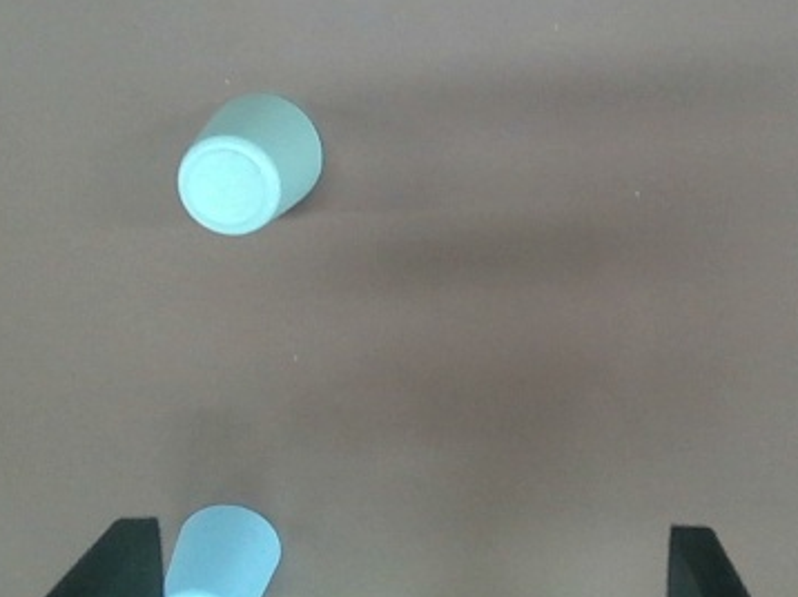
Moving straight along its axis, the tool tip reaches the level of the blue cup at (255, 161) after 310 millimeters.
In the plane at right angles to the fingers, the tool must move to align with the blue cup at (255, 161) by 107 millimeters left and 62 millimeters up.
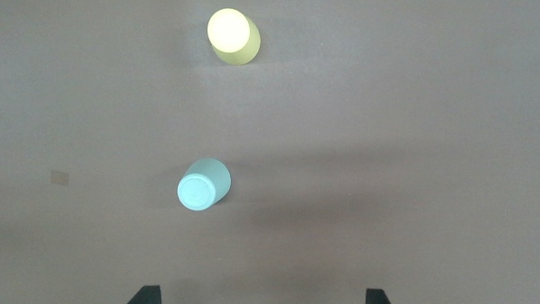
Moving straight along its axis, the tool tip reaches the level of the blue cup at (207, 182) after 343 millimeters.
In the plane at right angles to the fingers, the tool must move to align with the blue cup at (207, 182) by 106 millimeters left and 2 millimeters up.
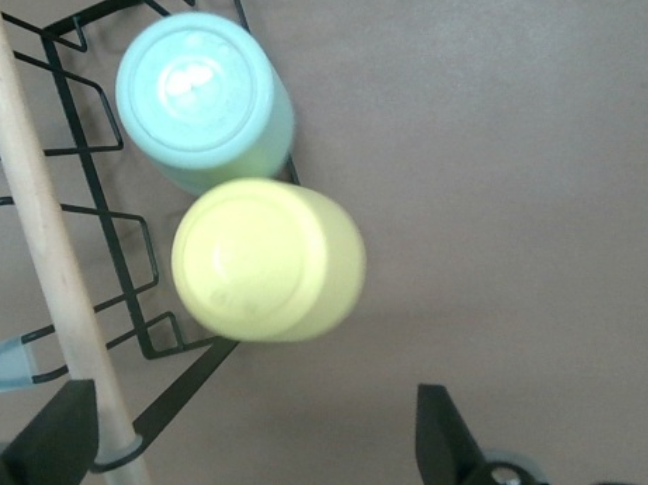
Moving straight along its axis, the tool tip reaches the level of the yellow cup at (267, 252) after 16 millimeters.
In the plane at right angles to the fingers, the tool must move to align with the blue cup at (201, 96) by 22 millimeters left and 91 millimeters up.
